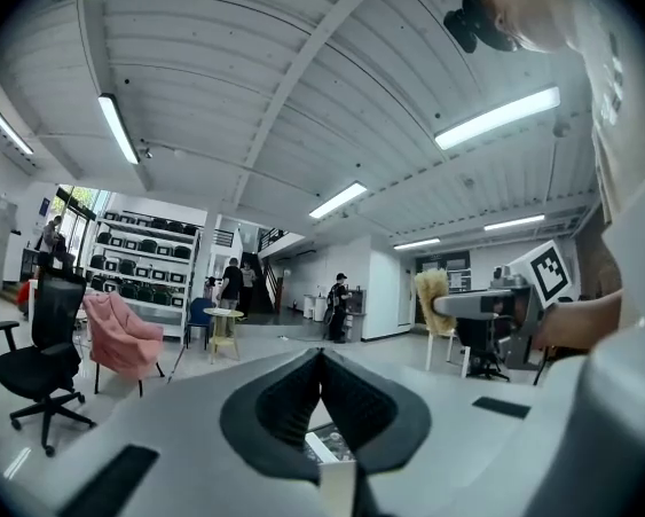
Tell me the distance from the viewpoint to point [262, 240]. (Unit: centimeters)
603 centimeters.
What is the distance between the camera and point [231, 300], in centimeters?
311 centimeters.
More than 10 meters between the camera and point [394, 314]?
No.
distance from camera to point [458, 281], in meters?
4.58 meters.
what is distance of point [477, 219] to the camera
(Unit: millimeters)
3000 millimeters.
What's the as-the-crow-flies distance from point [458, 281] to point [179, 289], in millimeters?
7150 millimeters.
